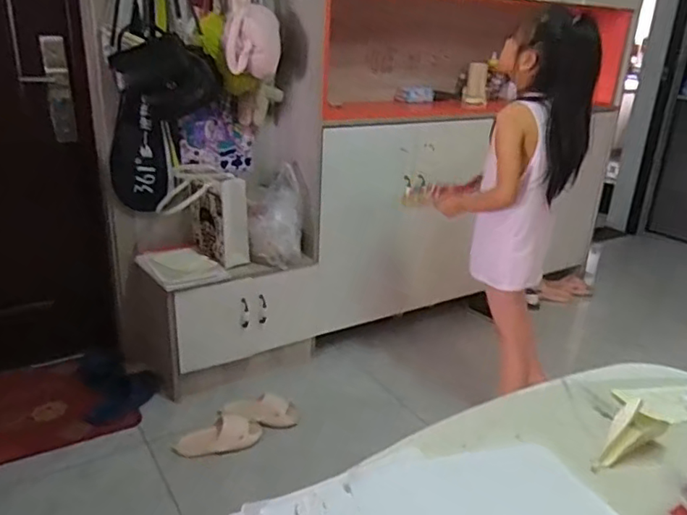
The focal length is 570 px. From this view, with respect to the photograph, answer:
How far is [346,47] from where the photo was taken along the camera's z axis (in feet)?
7.147

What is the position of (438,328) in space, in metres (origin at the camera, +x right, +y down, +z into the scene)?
(0.407, 0.303, 2.470)

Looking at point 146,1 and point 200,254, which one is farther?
point 200,254

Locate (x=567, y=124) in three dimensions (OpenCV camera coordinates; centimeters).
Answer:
(56.4, -33.7, 145.6)

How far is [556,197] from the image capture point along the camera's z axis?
1.542 meters

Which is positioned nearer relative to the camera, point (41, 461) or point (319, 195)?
point (41, 461)

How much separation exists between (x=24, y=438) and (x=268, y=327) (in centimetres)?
83.2

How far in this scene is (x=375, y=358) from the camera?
2276 mm

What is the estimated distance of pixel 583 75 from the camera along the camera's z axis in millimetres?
1391

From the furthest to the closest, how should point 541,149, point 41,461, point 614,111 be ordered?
point 614,111 → point 41,461 → point 541,149

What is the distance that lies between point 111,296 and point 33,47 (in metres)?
0.937

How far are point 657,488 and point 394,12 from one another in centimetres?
211.7

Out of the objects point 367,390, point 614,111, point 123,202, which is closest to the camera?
point 123,202

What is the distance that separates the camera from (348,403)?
2.023 m

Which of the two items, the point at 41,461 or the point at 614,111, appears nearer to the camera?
the point at 41,461

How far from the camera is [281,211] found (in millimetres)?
1987

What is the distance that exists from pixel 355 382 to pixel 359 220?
1.973 ft

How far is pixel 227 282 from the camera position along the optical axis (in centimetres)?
193.3

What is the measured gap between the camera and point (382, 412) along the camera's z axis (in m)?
2.037

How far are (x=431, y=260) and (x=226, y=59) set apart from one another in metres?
1.203

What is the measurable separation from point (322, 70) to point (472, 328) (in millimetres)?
1273

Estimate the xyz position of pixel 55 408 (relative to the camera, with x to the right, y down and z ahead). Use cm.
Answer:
(-102.1, 53.5, 202.4)

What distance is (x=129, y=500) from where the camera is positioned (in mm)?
1660
